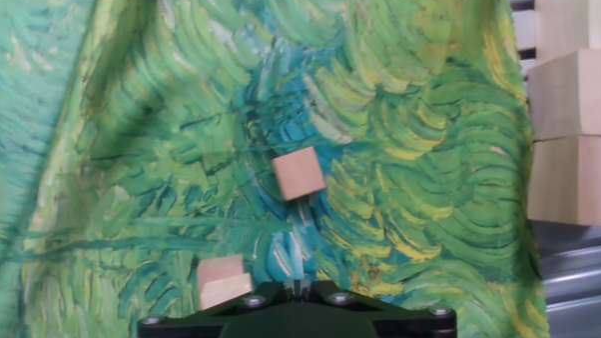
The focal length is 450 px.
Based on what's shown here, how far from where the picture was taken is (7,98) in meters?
0.32

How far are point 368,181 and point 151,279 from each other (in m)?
0.17

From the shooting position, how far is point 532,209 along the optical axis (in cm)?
35.0

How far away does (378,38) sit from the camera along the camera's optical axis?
0.35 m

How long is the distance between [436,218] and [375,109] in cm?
9.7

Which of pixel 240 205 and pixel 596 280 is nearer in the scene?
pixel 240 205

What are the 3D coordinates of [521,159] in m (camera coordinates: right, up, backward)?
(0.173, 0.007, -0.353)

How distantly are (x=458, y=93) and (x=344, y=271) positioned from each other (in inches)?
6.50

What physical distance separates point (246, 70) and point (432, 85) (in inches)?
5.74

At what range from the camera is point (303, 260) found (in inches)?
13.37

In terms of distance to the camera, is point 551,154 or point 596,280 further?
point 596,280

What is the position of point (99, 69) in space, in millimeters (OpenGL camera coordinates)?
(-137, 67, -308)

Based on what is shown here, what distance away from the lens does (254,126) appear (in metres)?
0.34

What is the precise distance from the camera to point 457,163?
1.157ft

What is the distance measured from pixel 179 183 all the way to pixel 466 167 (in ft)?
0.72

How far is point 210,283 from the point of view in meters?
0.29

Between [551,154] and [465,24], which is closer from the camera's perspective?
[551,154]

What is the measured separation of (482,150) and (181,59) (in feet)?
0.79

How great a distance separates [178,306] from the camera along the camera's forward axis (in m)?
0.33

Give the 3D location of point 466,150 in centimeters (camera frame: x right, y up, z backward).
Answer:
(13.1, 1.5, -35.3)

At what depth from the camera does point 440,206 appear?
1.151ft
